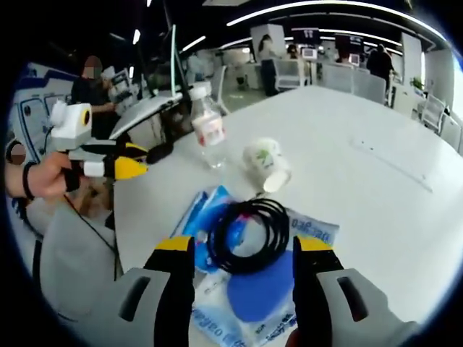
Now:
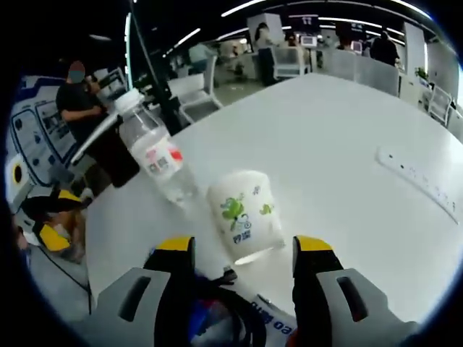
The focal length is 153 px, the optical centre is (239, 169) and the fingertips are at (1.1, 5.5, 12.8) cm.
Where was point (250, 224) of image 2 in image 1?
[273, 159]
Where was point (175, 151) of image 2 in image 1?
[222, 128]
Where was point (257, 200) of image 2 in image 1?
[275, 151]
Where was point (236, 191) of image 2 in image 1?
[264, 147]
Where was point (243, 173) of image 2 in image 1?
[265, 141]
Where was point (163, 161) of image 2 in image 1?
[217, 132]
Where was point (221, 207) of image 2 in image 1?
[256, 154]
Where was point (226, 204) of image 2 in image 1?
[259, 152]
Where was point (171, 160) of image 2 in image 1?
[221, 132]
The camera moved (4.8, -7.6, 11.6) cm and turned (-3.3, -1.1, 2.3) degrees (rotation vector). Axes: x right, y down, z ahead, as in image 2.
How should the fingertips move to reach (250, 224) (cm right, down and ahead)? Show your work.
In image 1: (273, 159)
Lens distortion: small
Without the rotation = (273, 159) rotated by (3.3, 1.1, -2.3) degrees = (276, 149)
Disparity in y = 149 - 224 = -75 px
Pixels from centre = 149 - 169 = -20 px
Depth = (focal length * move down - pixels from centre * move ahead) / disparity = (153 * (-7.6) - (-20) * 11.6) / (-75) = (-1162.8 - (-232)) / (-75) = -930.8 / (-75) = 12.4 cm
Right of the camera ≈ 1.0 cm
Down from the camera ≈ 4.7 cm
Offset = (right, down, depth) - fingertips = (1.0, 4.7, 12.4) - (1.1, 5.5, 12.8) = (-0.1, -0.8, -0.4) cm
Between the fingers? yes
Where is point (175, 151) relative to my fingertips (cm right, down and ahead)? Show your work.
In image 1: (222, 128)
Lens distortion: too large to triangulate
Estimated depth ≈ 17.7 cm
Right of the camera ≈ -7.9 cm
Down from the camera ≈ -2.2 cm
Offset = (right, down, depth) - fingertips = (-7.9, -2.2, 17.7) - (1.1, 5.5, 12.8) = (-9.0, -7.7, 4.9) cm
Between the fingers? no
